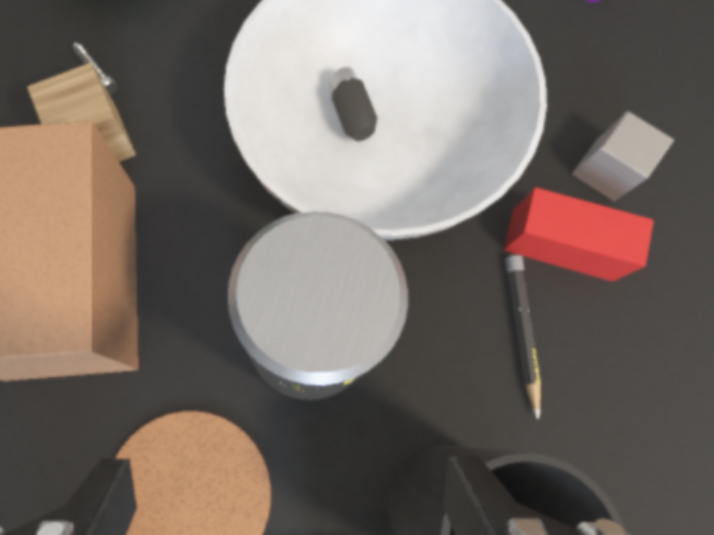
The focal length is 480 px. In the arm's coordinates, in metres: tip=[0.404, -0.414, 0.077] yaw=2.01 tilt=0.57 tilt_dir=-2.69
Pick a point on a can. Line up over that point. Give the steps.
Can: pixel (317, 303)
Spot straight below the gripper: (291, 451)
Offset right in the picture ≈ 0.011 m
Offset up in the picture ≈ 0.062 m
Picture right, in the arm's axes = (cos(yaw), sin(yaw)) = (cos(2.01), sin(2.01)) = (-0.425, 0.905)
Picture up, in the arm's axes = (-sin(yaw), cos(yaw)) = (-0.905, -0.425)
Move = offset right × picture right + offset up × picture up = 0.011 × (-0.425, 0.905) + 0.062 × (-0.905, -0.425) = (-0.061, -0.016) m
New position = tip + move = (0.404, -0.414) + (-0.061, -0.016) = (0.343, -0.430) m
Length of the move = √((-0.061)² + (-0.016)²) = 0.063 m
Already lined up (within 0.02 m)? 0.063 ≥ 0.02, so no
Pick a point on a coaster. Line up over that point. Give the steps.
Coaster: pixel (194, 498)
Spot straight below the gripper: (291, 451)
Offset right in the picture ≈ -0.057 m
Offset up in the picture ≈ -0.026 m
Picture right, in the arm's axes = (cos(yaw), sin(yaw)) = (cos(2.01), sin(2.01)) = (-0.425, 0.905)
Picture up, in the arm's axes = (-sin(yaw), cos(yaw)) = (-0.905, -0.425)
Move = offset right × picture right + offset up × picture up = -0.057 × (-0.425, 0.905) + (-0.026) × (-0.905, -0.425) = (0.048, -0.041) m
New position = tip + move = (0.404, -0.414) + (0.048, -0.041) = (0.452, -0.455) m
Length of the move = √(0.048² + (-0.041)²) = 0.063 m
Already lined up (within 0.02 m)? 0.063 ≥ 0.02, so no
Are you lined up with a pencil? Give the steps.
Pencil: pixel (523, 329)
Spot straight below the gripper: (291, 451)
Offset right in the picture ≈ 0.141 m
Offset up in the picture ≈ 0.072 m
Picture right, in the arm's axes = (cos(yaw), sin(yaw)) = (cos(2.01), sin(2.01)) = (-0.425, 0.905)
Picture up, in the arm's axes = (-sin(yaw), cos(yaw)) = (-0.905, -0.425)
Move = offset right × picture right + offset up × picture up = 0.141 × (-0.425, 0.905) + 0.072 × (-0.905, -0.425) = (-0.125, 0.097) m
New position = tip + move = (0.404, -0.414) + (-0.125, 0.097) = (0.279, -0.317) m
Length of the move = √((-0.125)² + 0.097²) = 0.158 m
Lined up (within 0.02 m)? 0.158 ≥ 0.02, so no
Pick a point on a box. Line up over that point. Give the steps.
Box: pixel (30, 255)
Spot straight below the gripper: (291, 451)
Offset right in the picture ≈ -0.129 m
Offset up in the picture ≈ 0.098 m
Picture right, in the arm's axes = (cos(yaw), sin(yaw)) = (cos(2.01), sin(2.01)) = (-0.425, 0.905)
Picture up, in the arm's axes = (-sin(yaw), cos(yaw)) = (-0.905, -0.425)
Move = offset right × picture right + offset up × picture up = -0.129 × (-0.425, 0.905) + 0.098 × (-0.905, -0.425) = (-0.034, -0.158) m
New position = tip + move = (0.404, -0.414) + (-0.034, -0.158) = (0.370, -0.572) m
Length of the move = √((-0.034)² + (-0.158)²) = 0.162 m
Already lined up (within 0.02 m)? 0.162 ≥ 0.02, so no
